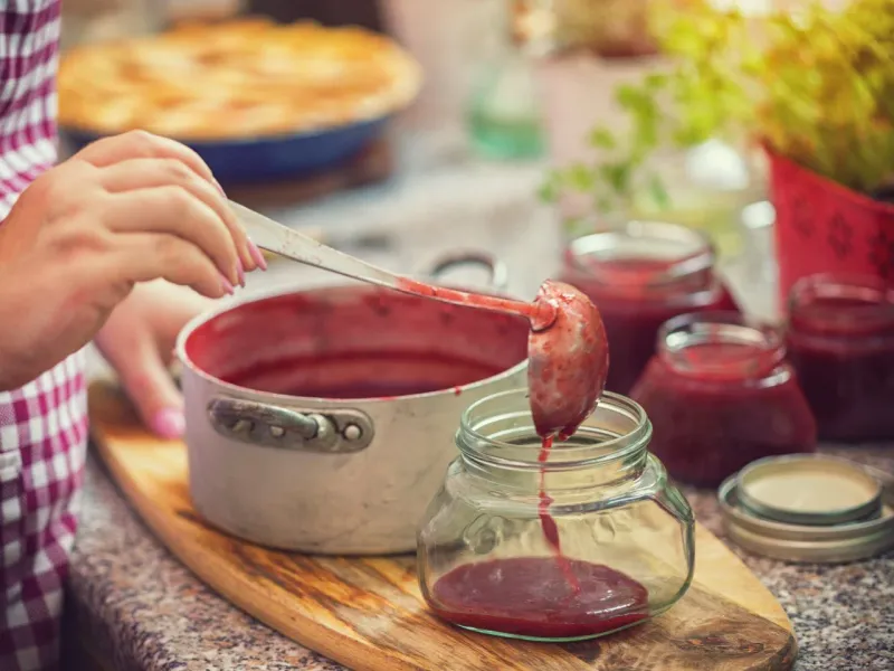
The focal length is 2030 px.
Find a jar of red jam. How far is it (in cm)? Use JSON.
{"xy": [554, 526], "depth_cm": 82.8}
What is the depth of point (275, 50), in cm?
160.6
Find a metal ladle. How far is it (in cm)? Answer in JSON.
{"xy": [549, 319], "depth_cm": 82.8}
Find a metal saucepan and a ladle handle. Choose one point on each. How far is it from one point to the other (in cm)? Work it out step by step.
Metal saucepan: pixel (338, 407), depth ≈ 87.1 cm
Ladle handle: pixel (369, 272), depth ≈ 82.1 cm
Difference in the image plane ≈ 5.9 cm
Depth difference = 87.1 − 82.1 = 5.0 cm
Distance = √(difference in the image plane² + depth difference²) = √(5.9² + 5.0²) = 7.7 cm
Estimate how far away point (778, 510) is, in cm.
91.6
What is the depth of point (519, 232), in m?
1.568
